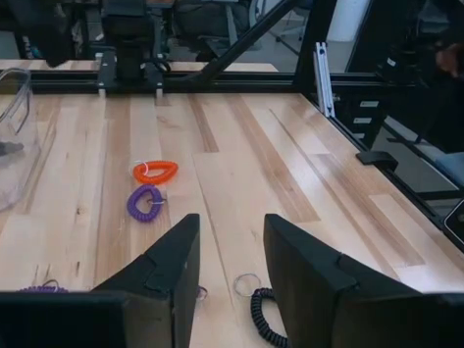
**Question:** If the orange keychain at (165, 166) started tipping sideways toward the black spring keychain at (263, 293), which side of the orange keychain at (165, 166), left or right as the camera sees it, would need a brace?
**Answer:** right

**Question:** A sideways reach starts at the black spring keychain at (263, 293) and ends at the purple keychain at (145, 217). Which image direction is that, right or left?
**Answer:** left

